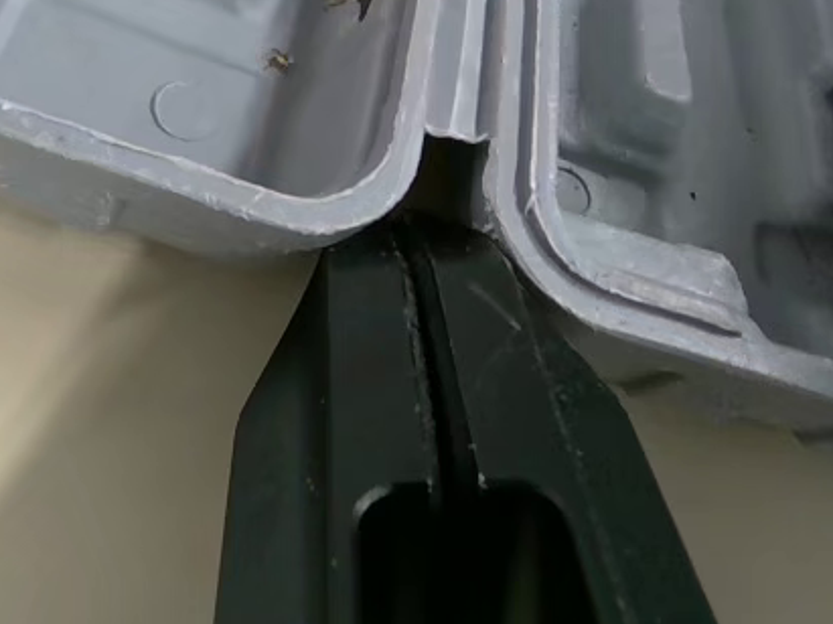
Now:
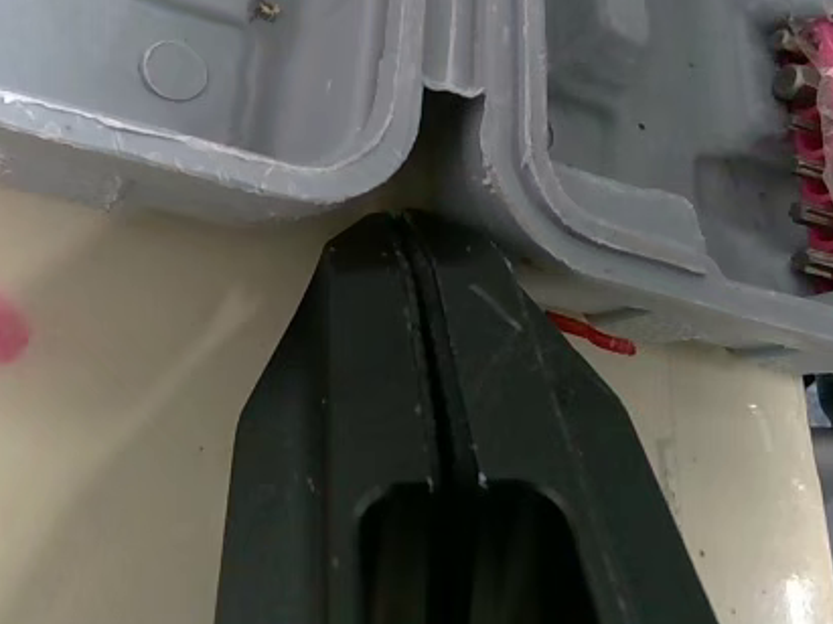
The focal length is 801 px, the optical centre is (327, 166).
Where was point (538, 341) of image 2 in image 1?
on the gripper
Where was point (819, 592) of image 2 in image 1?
out of view
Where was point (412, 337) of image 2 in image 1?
on the gripper
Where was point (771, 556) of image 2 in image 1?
out of view
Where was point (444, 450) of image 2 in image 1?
on the gripper
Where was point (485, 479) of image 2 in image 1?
on the gripper
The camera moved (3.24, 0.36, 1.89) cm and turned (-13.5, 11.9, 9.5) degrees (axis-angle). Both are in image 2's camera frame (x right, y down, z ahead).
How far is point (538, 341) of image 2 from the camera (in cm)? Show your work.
Match in image 1: it moves with the camera, so can't triangulate
Depth ≈ 7.0 cm
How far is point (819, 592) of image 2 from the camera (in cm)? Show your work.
Match in image 1: out of view, so can't triangulate
Depth ≈ 11.7 cm
